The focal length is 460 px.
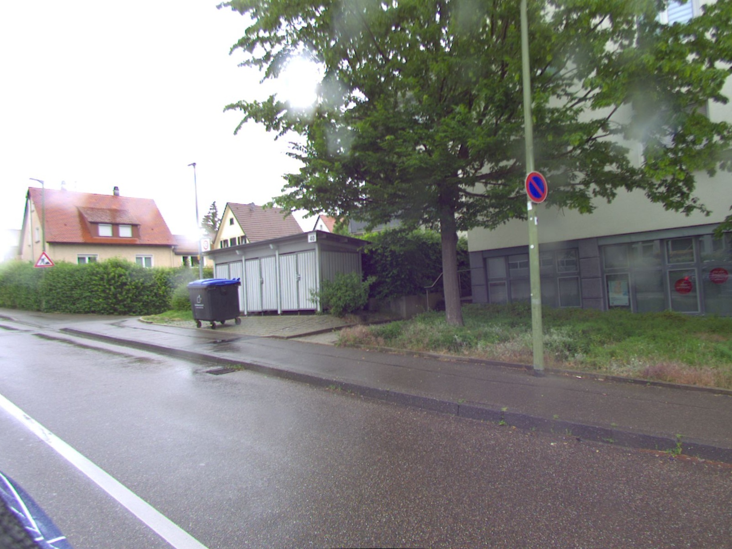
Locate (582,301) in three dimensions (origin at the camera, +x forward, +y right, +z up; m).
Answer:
(11.59, 5.57, -0.67)

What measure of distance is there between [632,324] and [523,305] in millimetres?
2566

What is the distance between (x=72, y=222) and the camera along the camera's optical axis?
40.7 meters

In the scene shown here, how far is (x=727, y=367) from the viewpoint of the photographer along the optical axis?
5451 millimetres

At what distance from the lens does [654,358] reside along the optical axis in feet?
20.4

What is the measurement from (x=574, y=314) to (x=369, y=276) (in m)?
5.23

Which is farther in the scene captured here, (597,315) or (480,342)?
(597,315)

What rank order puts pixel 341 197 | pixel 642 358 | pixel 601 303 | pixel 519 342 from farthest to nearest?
1. pixel 601 303
2. pixel 341 197
3. pixel 519 342
4. pixel 642 358

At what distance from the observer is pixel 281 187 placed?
35.7 ft

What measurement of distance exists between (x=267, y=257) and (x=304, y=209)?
14.8 ft

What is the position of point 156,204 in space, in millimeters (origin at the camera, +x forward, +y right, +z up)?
(51249, -23161, 7495)

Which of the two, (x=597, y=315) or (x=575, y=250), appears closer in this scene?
(x=597, y=315)

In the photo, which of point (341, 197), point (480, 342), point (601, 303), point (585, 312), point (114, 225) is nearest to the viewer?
point (480, 342)

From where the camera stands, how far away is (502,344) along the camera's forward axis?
24.3ft

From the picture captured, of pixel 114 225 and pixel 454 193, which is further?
pixel 114 225

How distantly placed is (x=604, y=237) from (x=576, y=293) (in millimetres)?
1597

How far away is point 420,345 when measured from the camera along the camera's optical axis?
7697 mm

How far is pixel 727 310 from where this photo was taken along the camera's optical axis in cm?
959

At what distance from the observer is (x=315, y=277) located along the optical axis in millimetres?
12725

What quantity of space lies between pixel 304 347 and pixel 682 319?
752 cm

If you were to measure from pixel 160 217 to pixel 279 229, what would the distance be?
14.7 m

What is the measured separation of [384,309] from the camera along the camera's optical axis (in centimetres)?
1383

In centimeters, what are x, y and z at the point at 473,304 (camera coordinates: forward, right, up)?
(1236, 294, -81)
